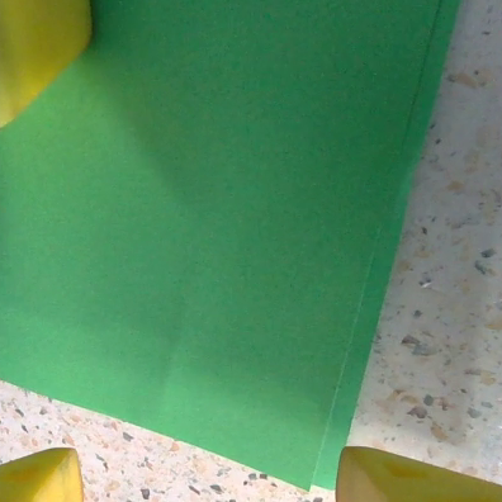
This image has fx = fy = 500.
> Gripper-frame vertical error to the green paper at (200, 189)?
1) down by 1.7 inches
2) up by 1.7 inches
2) up by 1.7 inches
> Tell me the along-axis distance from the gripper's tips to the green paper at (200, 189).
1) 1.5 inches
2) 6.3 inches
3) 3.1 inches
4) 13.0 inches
1) 1.5 inches
